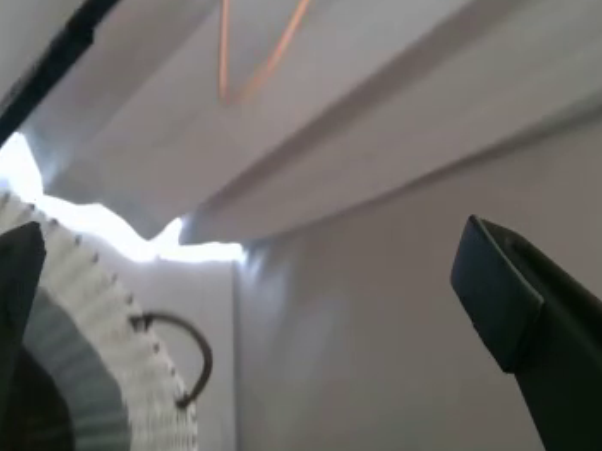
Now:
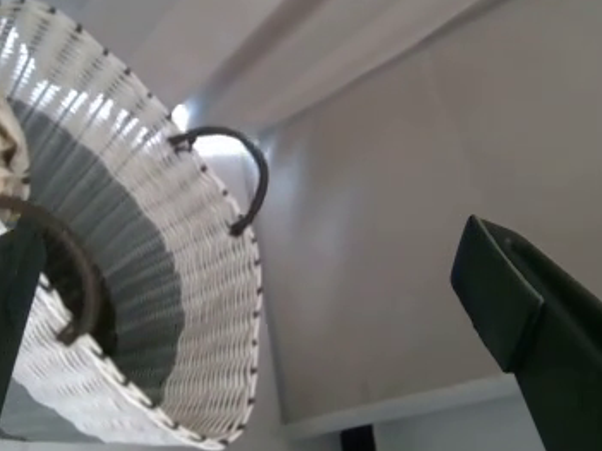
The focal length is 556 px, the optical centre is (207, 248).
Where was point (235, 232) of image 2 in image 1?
[180, 405]
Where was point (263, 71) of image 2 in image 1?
[253, 200]
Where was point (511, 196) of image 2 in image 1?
[472, 357]
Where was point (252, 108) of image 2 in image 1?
[244, 228]
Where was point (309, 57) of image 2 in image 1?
[297, 194]
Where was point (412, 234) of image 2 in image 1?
[378, 375]
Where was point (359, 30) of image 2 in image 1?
[344, 177]
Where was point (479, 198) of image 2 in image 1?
[442, 352]
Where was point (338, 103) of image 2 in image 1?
[326, 229]
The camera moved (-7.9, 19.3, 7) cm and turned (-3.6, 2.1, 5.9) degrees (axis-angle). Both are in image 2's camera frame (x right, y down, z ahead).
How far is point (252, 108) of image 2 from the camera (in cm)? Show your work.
Same point in image 1: (244, 228)
Lens distortion: small
Corrected for the turn = (244, 228) rotated by (3.6, -2.1, -5.9) degrees = (220, 190)
Parallax in y = 190 - 108 = 82 px
Pixels from centre = 190 - 248 = -58 px
Depth = (focal length * move down - pixels from centre * move ahead) / parallax = (556 * 19.3 - (-58) * 7) / 82 = (10730.8 - (-406)) / 82 = 11136.8 / 82 = 135.8 cm
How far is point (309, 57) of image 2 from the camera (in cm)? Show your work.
Same point in image 1: (297, 194)
Lens distortion: small
Corrected for the turn = (297, 194) rotated by (3.6, -2.1, -5.9) degrees = (269, 151)
Parallax in y = 151 - 57 = 94 px
Pixels from centre = 151 - 248 = -97 px
Depth = (focal length * move down - pixels from centre * move ahead) / parallax = (556 * 19.3 - (-97) * 7) / 94 = (10730.8 - (-679)) / 94 = 11409.8 / 94 = 121.4 cm
